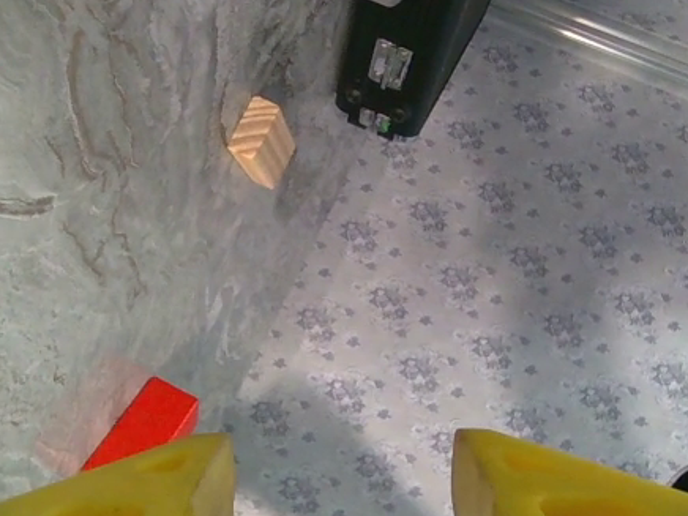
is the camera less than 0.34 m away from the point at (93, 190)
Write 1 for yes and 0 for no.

1

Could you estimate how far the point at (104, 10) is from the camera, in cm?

Approximately 16.9 cm

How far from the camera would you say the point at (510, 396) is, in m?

Approximately 0.675 m

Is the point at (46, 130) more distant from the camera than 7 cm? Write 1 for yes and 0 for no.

1

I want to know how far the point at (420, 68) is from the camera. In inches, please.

Approximately 14.9 in

